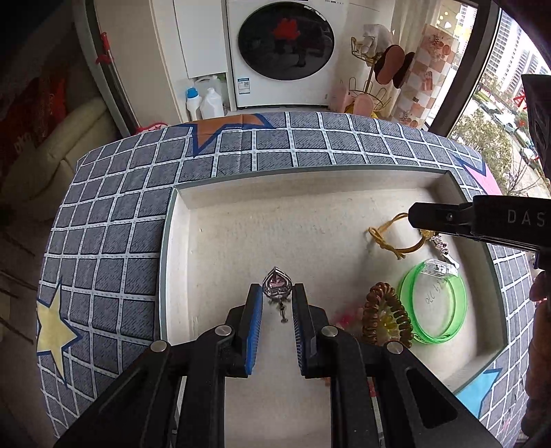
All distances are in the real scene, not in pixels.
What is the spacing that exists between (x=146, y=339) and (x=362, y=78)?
1435 millimetres

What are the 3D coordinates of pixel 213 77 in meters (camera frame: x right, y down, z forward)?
(-0.373, -0.915, 0.938)

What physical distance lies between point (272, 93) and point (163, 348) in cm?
132.0

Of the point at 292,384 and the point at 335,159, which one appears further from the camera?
the point at 335,159

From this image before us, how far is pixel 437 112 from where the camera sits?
751 mm

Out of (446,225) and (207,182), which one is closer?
(446,225)

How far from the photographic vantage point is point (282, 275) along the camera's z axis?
148 mm

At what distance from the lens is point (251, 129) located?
23.9cm

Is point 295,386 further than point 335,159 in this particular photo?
No

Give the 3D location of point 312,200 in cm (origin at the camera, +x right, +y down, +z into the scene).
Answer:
(3.2, -3.2, 19.1)

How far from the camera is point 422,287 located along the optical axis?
152 mm

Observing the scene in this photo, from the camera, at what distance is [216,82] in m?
0.962

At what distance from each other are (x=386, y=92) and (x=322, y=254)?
4.256 ft

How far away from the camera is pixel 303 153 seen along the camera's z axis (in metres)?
0.222

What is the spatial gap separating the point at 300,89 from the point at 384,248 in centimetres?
122.1

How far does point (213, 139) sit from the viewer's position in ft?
0.760

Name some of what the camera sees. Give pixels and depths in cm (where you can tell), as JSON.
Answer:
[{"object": "brown coil tie", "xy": [375, 309]}, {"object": "neon green bangle", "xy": [458, 309]}, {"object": "tray", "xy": [172, 241], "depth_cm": 14.7}, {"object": "pink heart pendant", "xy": [277, 282], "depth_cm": 14.6}]

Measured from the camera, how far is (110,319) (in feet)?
0.455
